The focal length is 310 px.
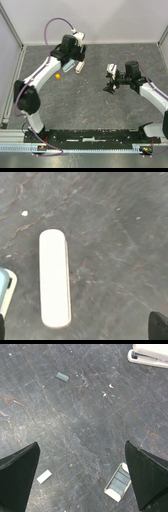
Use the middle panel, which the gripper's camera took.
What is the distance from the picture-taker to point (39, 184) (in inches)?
14.91

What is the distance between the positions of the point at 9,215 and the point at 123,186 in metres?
0.142

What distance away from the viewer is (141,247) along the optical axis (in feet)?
1.198

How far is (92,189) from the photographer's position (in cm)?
37.8

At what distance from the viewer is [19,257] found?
0.362 m

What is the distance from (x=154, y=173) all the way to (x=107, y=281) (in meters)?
0.145

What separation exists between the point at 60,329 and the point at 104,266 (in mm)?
89

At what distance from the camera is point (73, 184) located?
0.379 meters

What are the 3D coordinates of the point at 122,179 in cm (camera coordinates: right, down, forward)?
(4.7, -9.2, 38.0)

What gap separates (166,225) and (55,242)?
0.452 ft

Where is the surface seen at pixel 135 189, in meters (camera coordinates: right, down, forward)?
(0.063, -0.079, 0.378)

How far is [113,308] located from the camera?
13.85 inches

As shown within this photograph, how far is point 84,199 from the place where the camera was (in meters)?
0.375

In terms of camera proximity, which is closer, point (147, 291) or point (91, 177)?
point (147, 291)

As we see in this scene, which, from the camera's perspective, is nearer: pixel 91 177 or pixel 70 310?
pixel 70 310

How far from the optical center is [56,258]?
0.320 metres

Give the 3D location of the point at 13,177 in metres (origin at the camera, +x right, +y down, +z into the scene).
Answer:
(-0.086, -0.095, 0.380)

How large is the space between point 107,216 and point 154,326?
0.824ft

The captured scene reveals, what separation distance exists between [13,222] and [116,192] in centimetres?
13.0

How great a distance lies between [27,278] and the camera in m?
0.358
